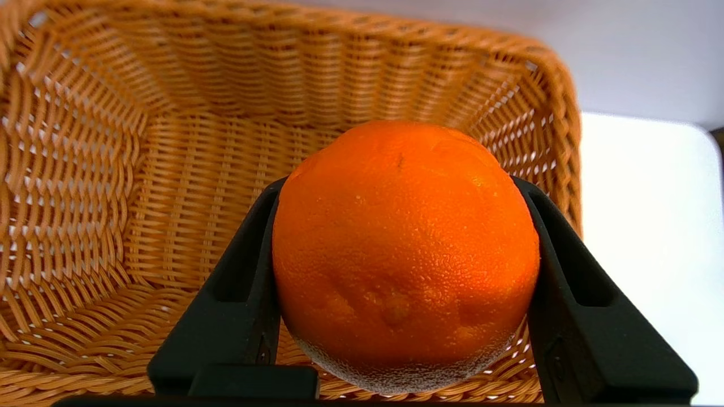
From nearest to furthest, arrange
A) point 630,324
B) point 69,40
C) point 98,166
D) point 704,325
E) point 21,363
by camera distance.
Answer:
point 630,324 < point 21,363 < point 69,40 < point 98,166 < point 704,325

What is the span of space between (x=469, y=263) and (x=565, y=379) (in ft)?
0.112

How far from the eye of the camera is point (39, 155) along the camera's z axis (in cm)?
18.7

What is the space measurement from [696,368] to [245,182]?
14.14 inches

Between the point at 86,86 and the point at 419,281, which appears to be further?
the point at 86,86

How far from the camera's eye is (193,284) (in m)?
0.235

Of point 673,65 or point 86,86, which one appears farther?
point 673,65

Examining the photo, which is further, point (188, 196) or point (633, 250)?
point (633, 250)

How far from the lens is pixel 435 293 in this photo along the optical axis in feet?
0.258

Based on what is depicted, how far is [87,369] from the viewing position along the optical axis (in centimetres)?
16.0

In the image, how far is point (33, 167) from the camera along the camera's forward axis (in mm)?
185

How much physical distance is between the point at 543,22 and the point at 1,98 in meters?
0.275

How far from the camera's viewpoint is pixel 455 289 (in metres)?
0.079

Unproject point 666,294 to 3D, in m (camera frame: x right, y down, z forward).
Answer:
(0.234, 0.067, 0.284)

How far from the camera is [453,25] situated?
0.200 m

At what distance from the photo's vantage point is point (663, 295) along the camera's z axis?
0.929 feet

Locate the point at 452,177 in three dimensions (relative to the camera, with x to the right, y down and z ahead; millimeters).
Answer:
(20, -7, 85)

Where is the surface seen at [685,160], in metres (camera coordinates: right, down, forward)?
(0.267, -0.040, 0.304)

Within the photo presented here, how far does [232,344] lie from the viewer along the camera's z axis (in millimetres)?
74

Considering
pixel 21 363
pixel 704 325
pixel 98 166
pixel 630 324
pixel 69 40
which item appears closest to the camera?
pixel 630 324

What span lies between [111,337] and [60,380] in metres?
0.032

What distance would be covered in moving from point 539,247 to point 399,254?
0.044 m

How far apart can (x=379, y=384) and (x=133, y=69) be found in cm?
23.2
